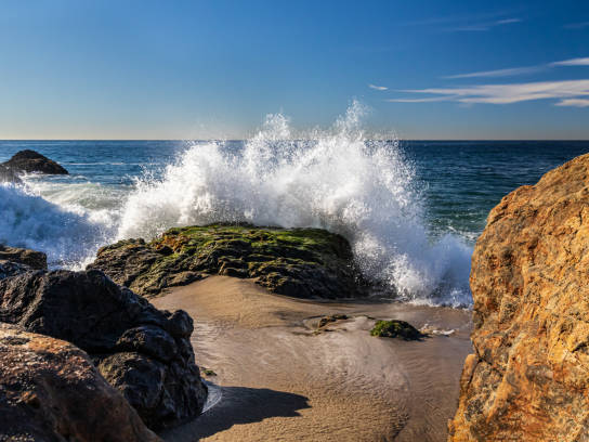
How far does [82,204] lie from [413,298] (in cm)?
1317

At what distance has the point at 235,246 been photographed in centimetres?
831

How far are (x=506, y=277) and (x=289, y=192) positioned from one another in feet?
29.4

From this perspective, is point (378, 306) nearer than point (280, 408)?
No

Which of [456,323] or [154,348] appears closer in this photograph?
[154,348]

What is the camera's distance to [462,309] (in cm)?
712

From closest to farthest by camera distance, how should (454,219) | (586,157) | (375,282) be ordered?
1. (586,157)
2. (375,282)
3. (454,219)

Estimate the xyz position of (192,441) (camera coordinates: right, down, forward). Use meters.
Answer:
(-0.63, 1.35, 2.89)

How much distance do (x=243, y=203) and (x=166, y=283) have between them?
13.9 ft

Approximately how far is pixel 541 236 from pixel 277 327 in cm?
351

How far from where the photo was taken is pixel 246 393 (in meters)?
3.67

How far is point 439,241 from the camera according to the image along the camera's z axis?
31.6 feet

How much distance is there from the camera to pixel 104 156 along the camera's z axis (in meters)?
61.2

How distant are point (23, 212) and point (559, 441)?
543 inches

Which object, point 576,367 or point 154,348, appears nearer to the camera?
point 576,367

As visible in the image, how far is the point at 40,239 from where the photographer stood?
38.7ft

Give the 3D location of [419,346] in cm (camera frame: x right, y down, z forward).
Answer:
(132, 132, 510)

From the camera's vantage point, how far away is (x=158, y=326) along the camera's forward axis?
10.9 ft

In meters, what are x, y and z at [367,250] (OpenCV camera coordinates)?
(1.44, 0.59, 9.45)

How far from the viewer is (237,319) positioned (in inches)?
227

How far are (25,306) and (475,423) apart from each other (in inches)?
107

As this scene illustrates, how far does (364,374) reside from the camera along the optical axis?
168 inches

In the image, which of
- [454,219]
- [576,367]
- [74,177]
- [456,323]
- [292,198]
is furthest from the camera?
[74,177]
